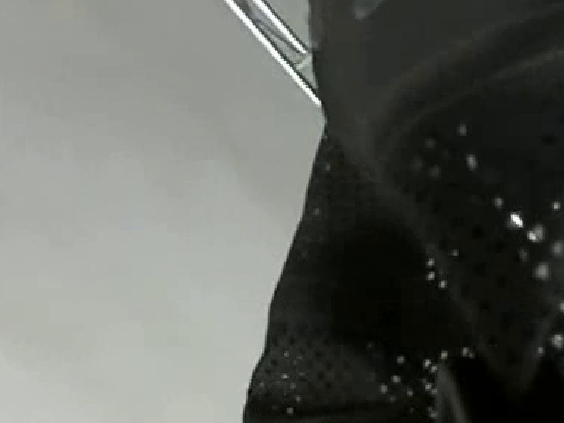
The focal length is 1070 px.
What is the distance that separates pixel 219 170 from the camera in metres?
0.924

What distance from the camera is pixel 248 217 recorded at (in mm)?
906

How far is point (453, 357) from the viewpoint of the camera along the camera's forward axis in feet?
0.543

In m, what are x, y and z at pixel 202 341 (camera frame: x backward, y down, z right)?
(-0.786, 0.096, -0.058)

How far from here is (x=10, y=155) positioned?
800mm

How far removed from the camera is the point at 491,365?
15.9cm

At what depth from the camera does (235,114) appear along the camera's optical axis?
99.1cm

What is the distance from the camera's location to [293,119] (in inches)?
40.79

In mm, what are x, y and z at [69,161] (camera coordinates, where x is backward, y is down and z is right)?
(-832, -36, -161)

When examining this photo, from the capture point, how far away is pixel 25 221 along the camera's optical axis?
2.520 ft

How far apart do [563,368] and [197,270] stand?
0.682 m

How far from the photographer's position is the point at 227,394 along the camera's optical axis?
768 millimetres

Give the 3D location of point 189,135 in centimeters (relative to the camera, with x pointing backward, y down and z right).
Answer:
(-93.3, -6.3, -7.8)
